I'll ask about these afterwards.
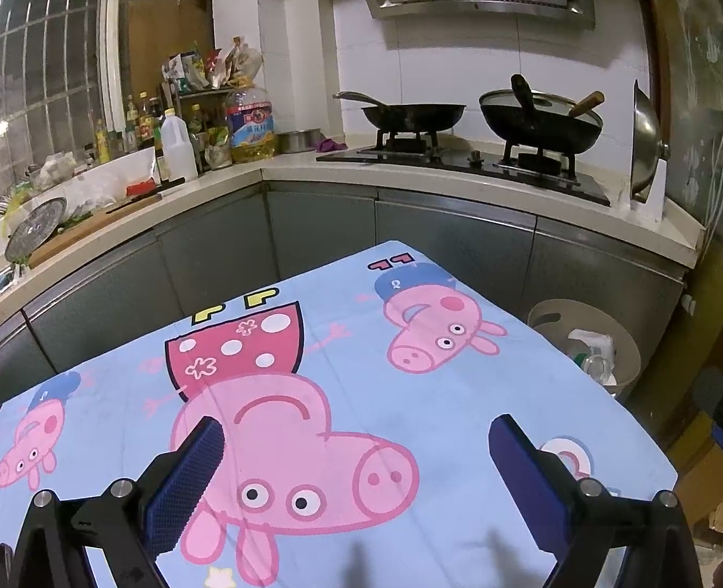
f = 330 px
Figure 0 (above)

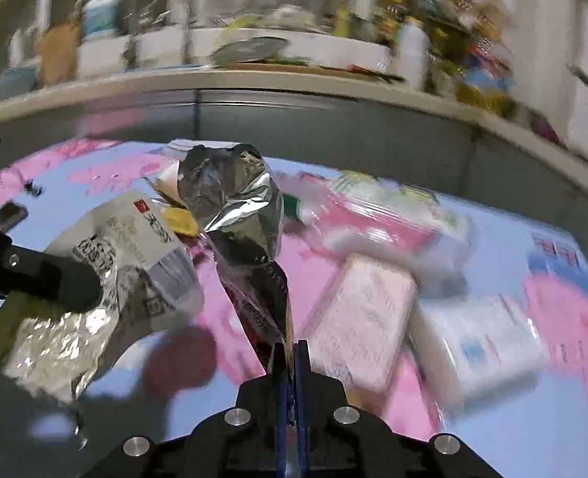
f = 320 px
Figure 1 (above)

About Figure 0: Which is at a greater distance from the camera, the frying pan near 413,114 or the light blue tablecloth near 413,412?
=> frying pan
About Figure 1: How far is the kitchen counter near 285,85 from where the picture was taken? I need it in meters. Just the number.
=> 0.706
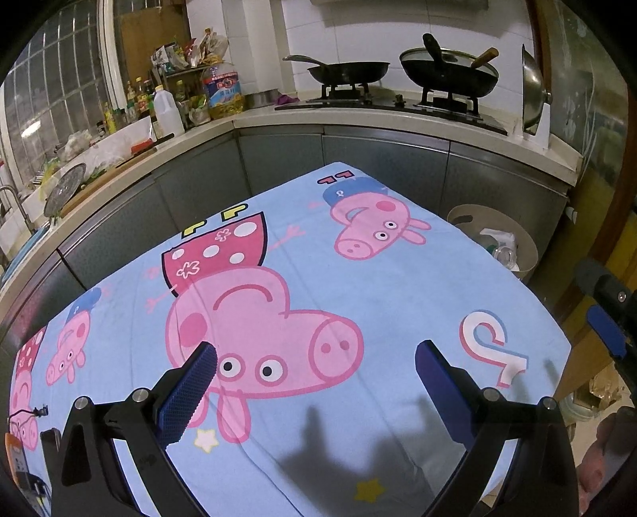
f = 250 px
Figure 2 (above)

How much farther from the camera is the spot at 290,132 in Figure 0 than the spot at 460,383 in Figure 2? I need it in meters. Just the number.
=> 1.067
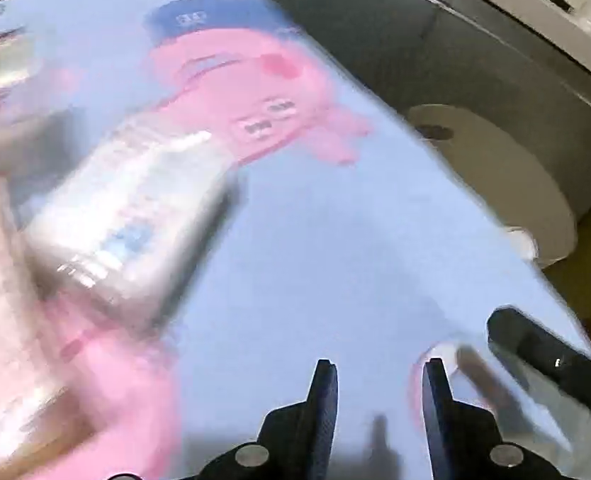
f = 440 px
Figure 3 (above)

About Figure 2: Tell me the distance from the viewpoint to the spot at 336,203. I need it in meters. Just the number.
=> 0.430
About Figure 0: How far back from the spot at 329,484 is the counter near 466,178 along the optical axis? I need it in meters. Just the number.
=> 0.388
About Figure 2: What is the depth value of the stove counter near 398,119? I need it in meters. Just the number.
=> 0.507
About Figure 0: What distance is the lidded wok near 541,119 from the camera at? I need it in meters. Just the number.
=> 0.545
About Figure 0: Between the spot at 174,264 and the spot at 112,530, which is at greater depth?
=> spot at 174,264
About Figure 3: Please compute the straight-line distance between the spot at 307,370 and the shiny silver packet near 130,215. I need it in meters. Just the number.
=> 0.103
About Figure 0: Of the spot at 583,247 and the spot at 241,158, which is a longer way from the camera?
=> spot at 241,158
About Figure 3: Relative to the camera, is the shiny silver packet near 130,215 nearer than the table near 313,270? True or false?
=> True
